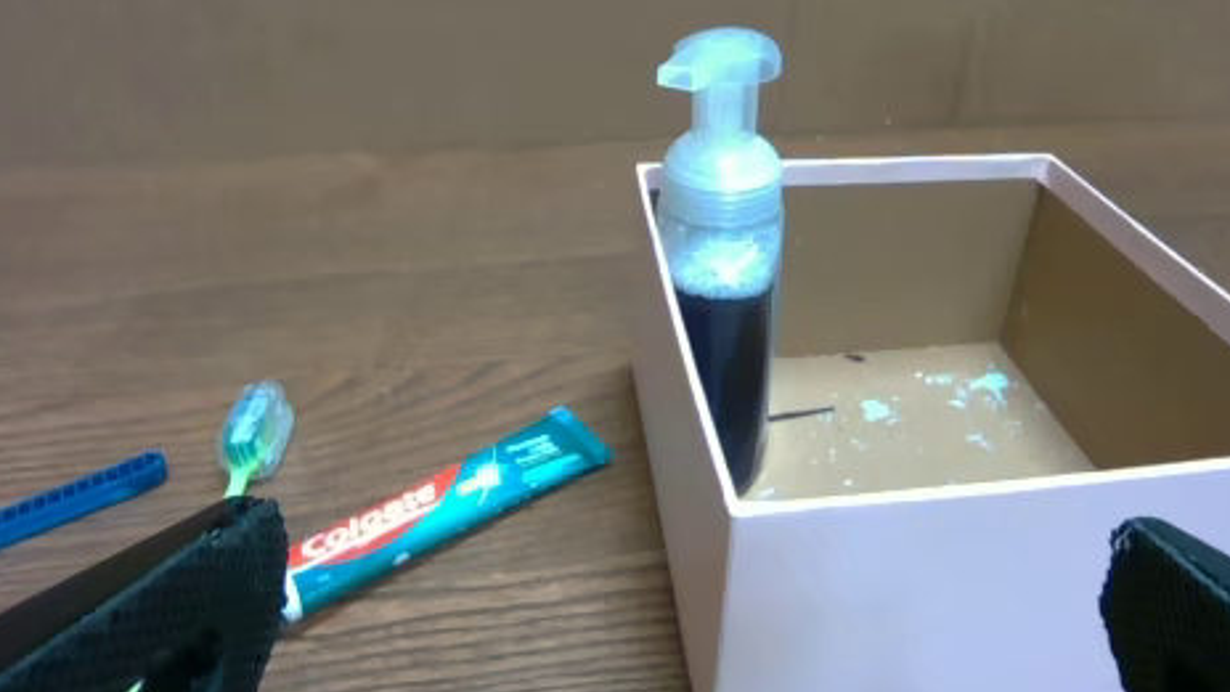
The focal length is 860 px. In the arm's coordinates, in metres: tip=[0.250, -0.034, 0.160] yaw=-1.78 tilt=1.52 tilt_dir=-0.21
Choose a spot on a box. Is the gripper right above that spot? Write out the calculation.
Box: at (886, 595)
Spot straight below the gripper: below the picture
Offset right in the picture ~ 0.055 m
Offset up in the picture ~ 0.077 m
Picture right, in the arm's axes = (cos(yaw), sin(yaw)) = (cos(-1.78), sin(-1.78)) = (-0.208, -0.978)
Picture up, in the arm's axes = (-sin(yaw), cos(yaw)) = (0.978, -0.208)
Move = offset right * picture right + offset up * picture up = 0.055 * (-0.208, -0.978) + 0.077 * (0.978, -0.208) = (0.064, -0.070) m
Target = tip + move = (0.250, -0.034) + (0.064, -0.070) = (0.314, -0.104) m
Length of the move = sqrt(0.064**2 + (-0.070)**2) = 0.095 m
Lined up (within 0.02 m)? 0.095 >= 0.02, so no
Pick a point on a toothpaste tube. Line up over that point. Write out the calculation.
Toothpaste tube: at (558, 449)
Spot straight below the gripper: below the picture
Offset right in the picture ~ -0.043 m
Offset up in the picture ~ 0.187 m
Picture right, in the arm's axes = (cos(yaw), sin(yaw)) = (cos(-1.78), sin(-1.78)) = (-0.208, -0.978)
Picture up, in the arm's axes = (-sin(yaw), cos(yaw)) = (0.978, -0.208)
Move = offset right * picture right + offset up * picture up = -0.043 * (-0.208, -0.978) + 0.187 * (0.978, -0.208) = (0.192, 0.003) m
Target = tip + move = (0.250, -0.034) + (0.192, 0.003) = (0.442, -0.031) m
Length of the move = sqrt(0.192**2 + 0.003**2) = 0.192 m
Lined up already (within 0.02 m)? 0.192 >= 0.02, so no
